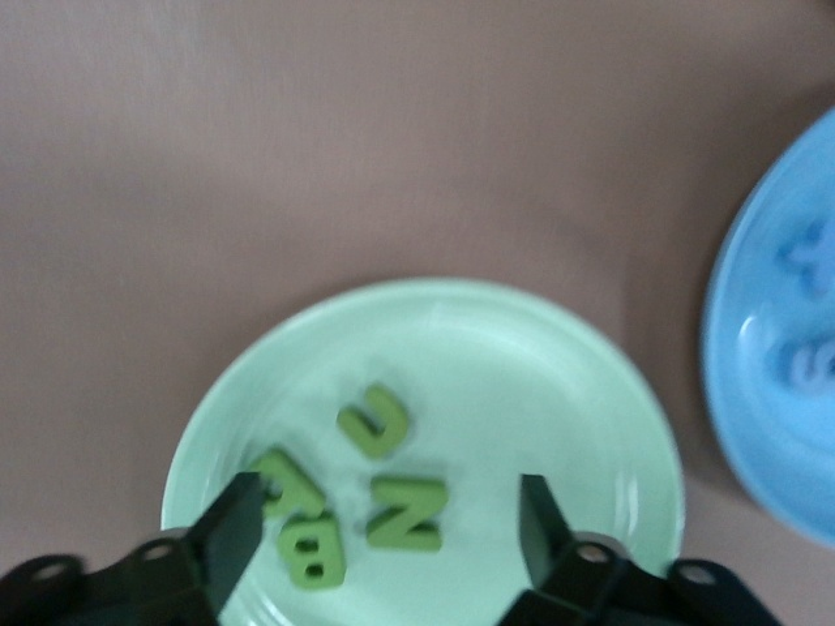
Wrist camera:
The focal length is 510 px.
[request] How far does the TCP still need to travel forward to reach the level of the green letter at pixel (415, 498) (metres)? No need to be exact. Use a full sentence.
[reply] The fingertips would draw even with the green letter at pixel (415, 498) after a forward move of 0.04 metres.
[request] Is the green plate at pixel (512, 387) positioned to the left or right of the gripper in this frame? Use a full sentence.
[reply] Relative to the end effector, the green plate at pixel (512, 387) falls on the right.
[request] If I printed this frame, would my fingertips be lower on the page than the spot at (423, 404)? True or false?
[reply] True.
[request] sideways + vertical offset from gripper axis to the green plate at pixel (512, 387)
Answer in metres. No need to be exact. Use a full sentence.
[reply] The alignment correction needed for the green plate at pixel (512, 387) in gripper coordinates is 0.05 metres to the right and 0.03 metres up.
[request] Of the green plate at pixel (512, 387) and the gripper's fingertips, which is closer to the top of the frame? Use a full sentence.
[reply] The green plate at pixel (512, 387) is nearer the top of the frame than the gripper's fingertips.
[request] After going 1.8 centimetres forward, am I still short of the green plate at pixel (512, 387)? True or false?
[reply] True
